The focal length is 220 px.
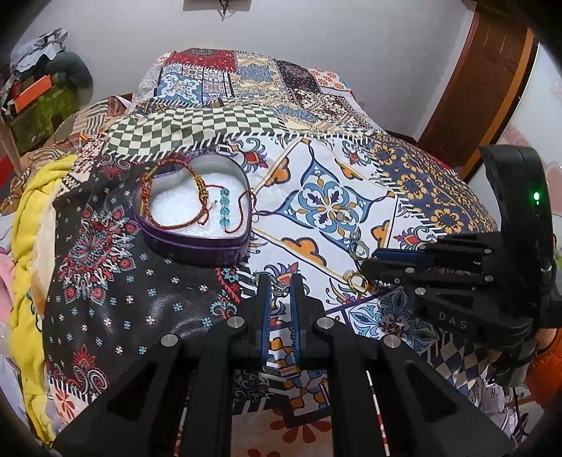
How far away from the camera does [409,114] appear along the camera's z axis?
1.692m

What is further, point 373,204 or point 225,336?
point 373,204

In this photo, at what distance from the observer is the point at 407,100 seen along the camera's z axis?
5.079ft

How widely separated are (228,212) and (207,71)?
1.945 feet

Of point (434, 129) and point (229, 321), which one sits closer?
point (229, 321)

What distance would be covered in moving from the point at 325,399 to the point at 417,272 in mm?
106

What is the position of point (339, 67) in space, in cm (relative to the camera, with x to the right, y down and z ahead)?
(43.4, -119.4, 125.6)

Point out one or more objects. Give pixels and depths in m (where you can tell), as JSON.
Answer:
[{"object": "pearl ring", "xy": [357, 281]}, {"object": "purple heart-shaped tin", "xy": [196, 248], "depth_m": 0.139}]

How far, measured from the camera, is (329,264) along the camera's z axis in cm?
18.0

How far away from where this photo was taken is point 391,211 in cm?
22.6

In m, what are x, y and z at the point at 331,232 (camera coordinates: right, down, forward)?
(0.047, 0.005, 0.204)

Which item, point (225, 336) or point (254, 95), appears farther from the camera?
point (254, 95)

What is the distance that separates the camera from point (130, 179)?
18.6cm

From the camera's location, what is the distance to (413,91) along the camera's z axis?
146.8 centimetres

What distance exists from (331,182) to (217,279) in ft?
0.529

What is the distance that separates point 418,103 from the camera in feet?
5.186

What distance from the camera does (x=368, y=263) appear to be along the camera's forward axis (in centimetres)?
17.0

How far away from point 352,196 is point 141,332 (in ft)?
0.792
